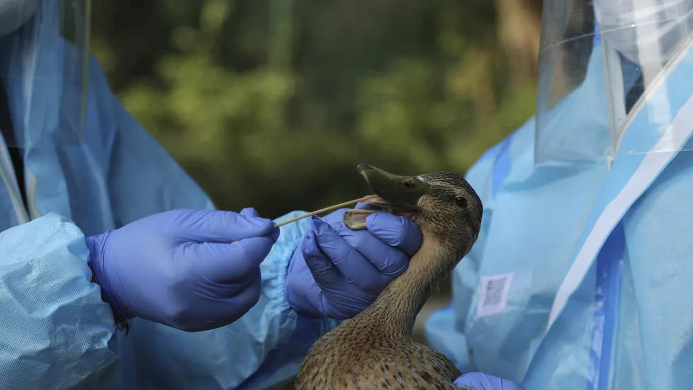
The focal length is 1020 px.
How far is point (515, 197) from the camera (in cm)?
112.2
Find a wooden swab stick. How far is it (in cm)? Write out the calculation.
Pixel: (323, 210)
Edge pixels: (231, 242), (377, 195)
Span in pixels = √((377 − 231)² + (242 − 195)²) = 153 px
Physical span ≈ 13.8 cm
Distance from the camera = focal length × physical span ÷ span in pixels = 1020 × 13.8 ÷ 153 = 92.0 cm
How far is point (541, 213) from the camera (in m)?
1.07
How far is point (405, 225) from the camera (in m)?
0.89
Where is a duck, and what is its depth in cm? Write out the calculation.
Pixel: (405, 297)
Edge pixels: (359, 389), (448, 172)
Span in pixels = √((448 − 359)² + (389 − 172)²) = 235 px
Physical span ≈ 20.3 cm
Distance from the camera = focal length × physical span ÷ span in pixels = 1020 × 20.3 ÷ 235 = 88.1 cm
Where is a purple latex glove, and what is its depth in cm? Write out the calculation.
Pixel: (183, 266)
Edge pixels: (95, 275), (267, 254)
Span in pixels = √((267 − 95)² + (275 − 254)²) = 173 px
Physical span ≈ 14.9 cm
Distance from the camera = focal length × physical span ÷ span in pixels = 1020 × 14.9 ÷ 173 = 87.8 cm
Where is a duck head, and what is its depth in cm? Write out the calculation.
Pixel: (430, 204)
Edge pixels: (359, 170), (479, 227)
Span in pixels = √((479 − 359)² + (227 − 170)²) = 133 px
Physical span ≈ 11.7 cm
Distance from the camera = focal length × physical span ÷ span in pixels = 1020 × 11.7 ÷ 133 = 89.7 cm
